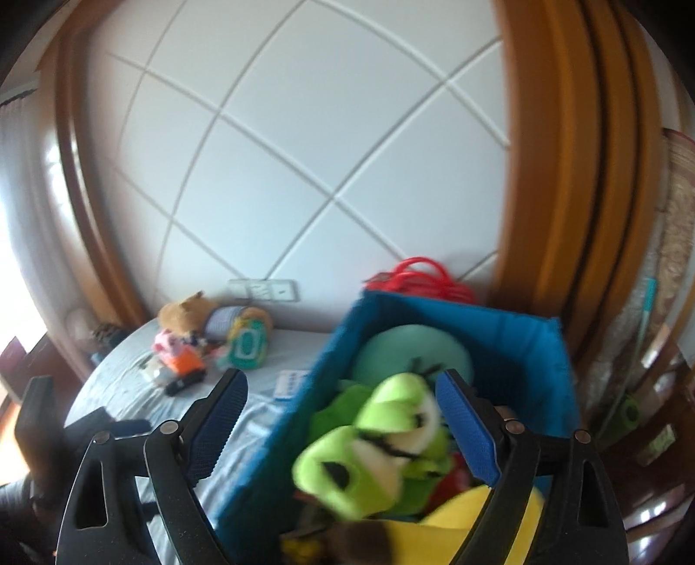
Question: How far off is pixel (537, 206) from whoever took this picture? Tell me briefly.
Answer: 46.2 centimetres from the camera.

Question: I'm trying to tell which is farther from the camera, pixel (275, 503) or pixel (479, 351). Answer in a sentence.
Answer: That's pixel (479, 351).

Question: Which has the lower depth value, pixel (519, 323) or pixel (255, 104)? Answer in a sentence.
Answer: I'd say pixel (519, 323).

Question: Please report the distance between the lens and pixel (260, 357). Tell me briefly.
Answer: Somewhere near 79.7 centimetres.

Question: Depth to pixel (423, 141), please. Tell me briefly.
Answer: Approximately 54.8 centimetres.

